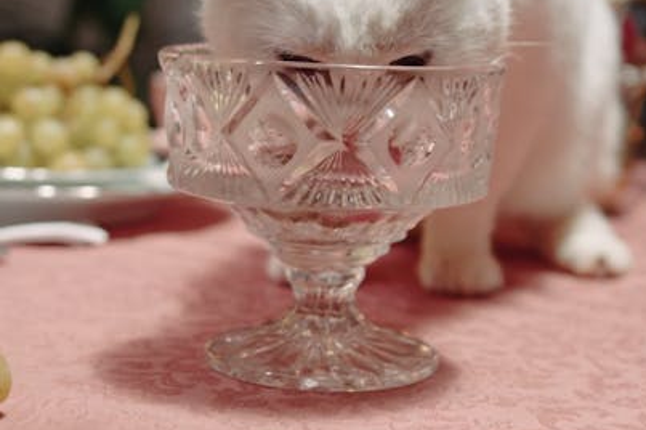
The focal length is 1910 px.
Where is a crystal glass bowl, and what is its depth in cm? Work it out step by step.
Location: (326, 193)
Edge pixels: (323, 64), (332, 389)
Size in the image = sqrt((332 - 323)**2 + (389 - 64)**2) = 325 px
True size ~ 12.1 cm
Distance from the camera = focal length * true size / size in the image = 1910 * 12.1 / 325 = 71.1 cm
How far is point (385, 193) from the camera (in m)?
0.707
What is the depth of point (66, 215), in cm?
97.7
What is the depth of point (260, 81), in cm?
69.2
